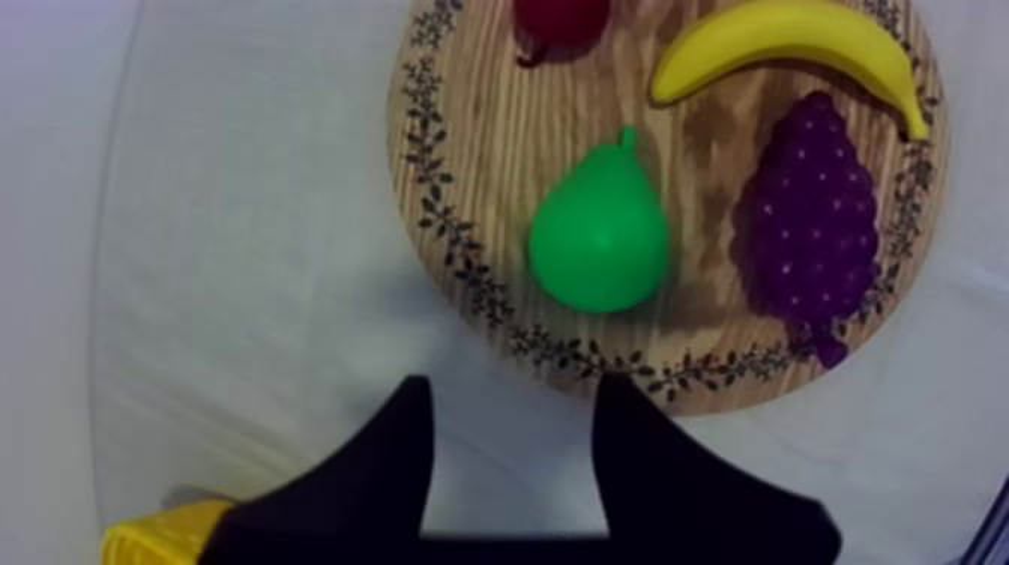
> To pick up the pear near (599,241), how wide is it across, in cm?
6.8 centimetres
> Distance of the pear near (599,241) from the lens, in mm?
261 millimetres
